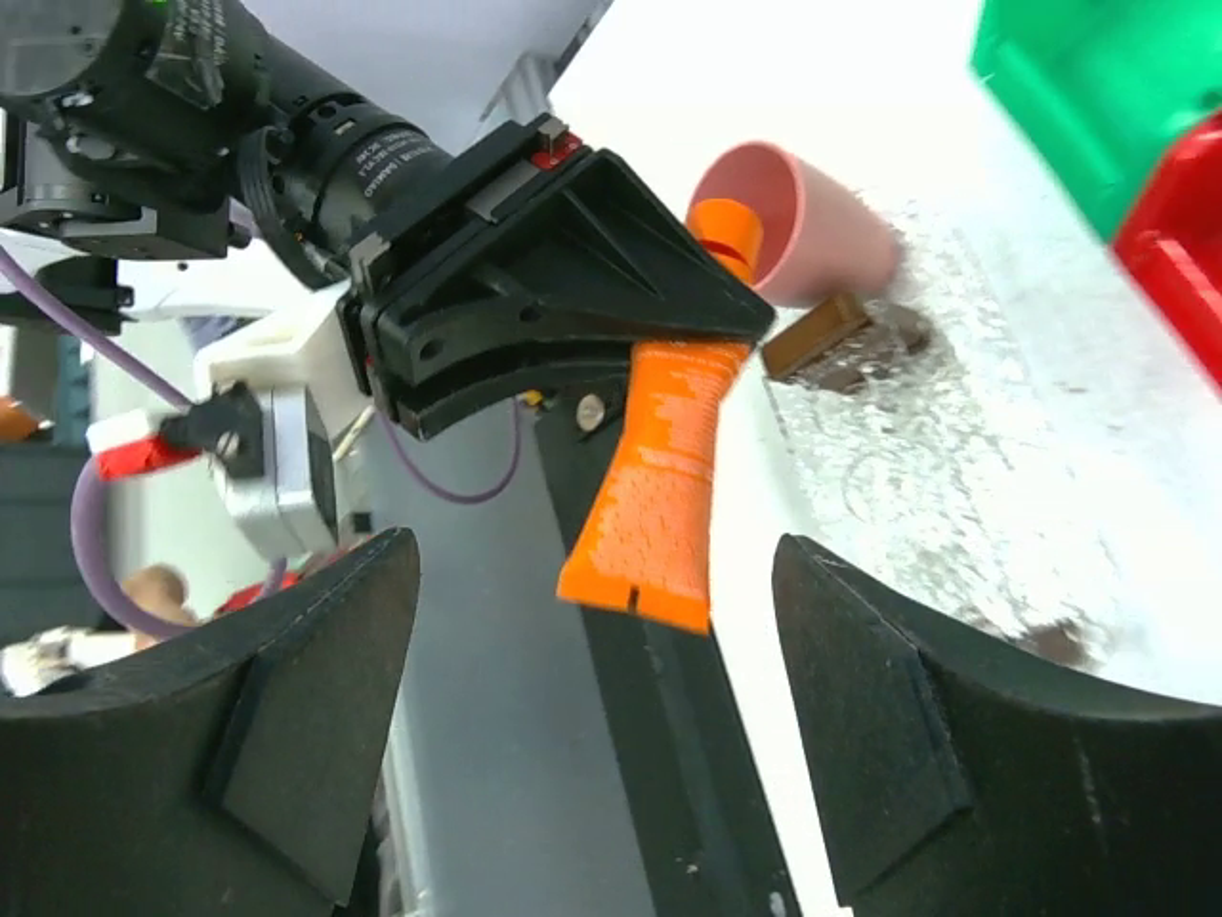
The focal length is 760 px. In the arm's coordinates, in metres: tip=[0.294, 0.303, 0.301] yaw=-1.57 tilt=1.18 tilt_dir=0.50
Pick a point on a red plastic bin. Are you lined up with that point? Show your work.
Red plastic bin: pixel (1169, 243)
Going straight down, the gripper lands at: (1089, 532)
Error right in the image ≈ 0.045 m
Error up in the image ≈ 0.115 m
Image right, in the arm's axes = (cos(yaw), sin(yaw)) = (cos(-1.57), sin(-1.57)) = (0.001, -1.000)
Image up, in the arm's axes = (-sin(yaw), cos(yaw)) = (1.000, 0.001)
Move = error right × image right + error up × image up = 0.045 × (0.001, -1.000) + 0.115 × (1.000, 0.001) = (0.115, -0.045) m
New position = tip + move = (0.294, 0.303) + (0.115, -0.045) = (0.409, 0.258) m
Distance to move = √(0.115² + (-0.045)²) = 0.123 m
Lined up (within 0.02 m)? 0.123 ≥ 0.02, so no
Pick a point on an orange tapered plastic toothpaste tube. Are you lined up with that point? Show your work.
Orange tapered plastic toothpaste tube: pixel (638, 562)
Going straight down, the gripper lands at: (1089, 532)
Error right in the image ≈ -0.046 m
Error up in the image ≈ -0.006 m
Image right, in the arm's axes = (cos(yaw), sin(yaw)) = (cos(-1.57), sin(-1.57)) = (0.001, -1.000)
Image up, in the arm's axes = (-sin(yaw), cos(yaw)) = (1.000, 0.001)
Move = error right × image right + error up × image up = -0.046 × (0.001, -1.000) + (-0.006) × (1.000, 0.001) = (-0.006, 0.046) m
New position = tip + move = (0.294, 0.303) + (-0.006, 0.046) = (0.288, 0.349) m
Distance to move = √((-0.006)² + 0.046²) = 0.046 m
Lined up (within 0.02 m)? 0.046 ≥ 0.02, so no
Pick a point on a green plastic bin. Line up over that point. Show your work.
Green plastic bin: pixel (1100, 81)
Going straight down, the gripper lands at: (1089, 532)
Error right in the image ≈ 0.014 m
Error up in the image ≈ 0.210 m
Image right, in the arm's axes = (cos(yaw), sin(yaw)) = (cos(-1.57), sin(-1.57)) = (0.001, -1.000)
Image up, in the arm's axes = (-sin(yaw), cos(yaw)) = (1.000, 0.001)
Move = error right × image right + error up × image up = 0.014 × (0.001, -1.000) + 0.210 × (1.000, 0.001) = (0.210, -0.014) m
New position = tip + move = (0.294, 0.303) + (0.210, -0.014) = (0.504, 0.289) m
Distance to move = √(0.210² + (-0.014)²) = 0.210 m
Lined up before the move (within 0.02 m)? 0.210 ≥ 0.02, so no
